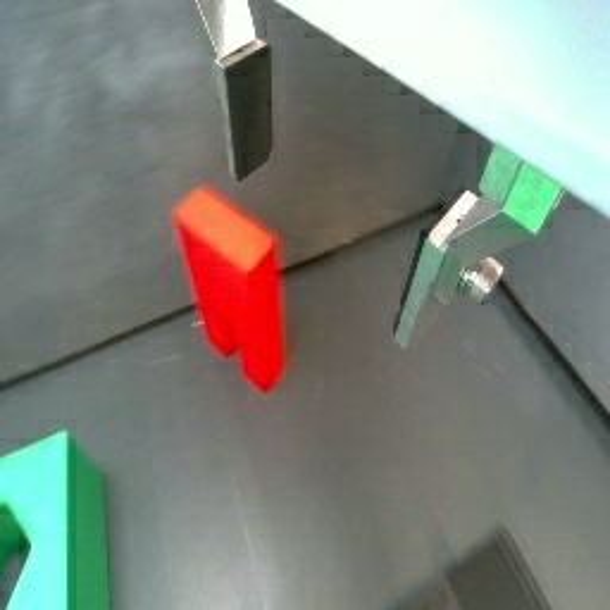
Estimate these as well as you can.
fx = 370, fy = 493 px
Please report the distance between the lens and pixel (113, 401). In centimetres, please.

27.9

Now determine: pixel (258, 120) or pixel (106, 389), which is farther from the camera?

pixel (106, 389)

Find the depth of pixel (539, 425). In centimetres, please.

26.3

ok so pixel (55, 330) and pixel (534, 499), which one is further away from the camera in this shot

pixel (55, 330)

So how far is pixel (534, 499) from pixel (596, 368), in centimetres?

9.0

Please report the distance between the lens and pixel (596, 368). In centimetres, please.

26.5

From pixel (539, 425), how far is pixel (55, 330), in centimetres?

36.3

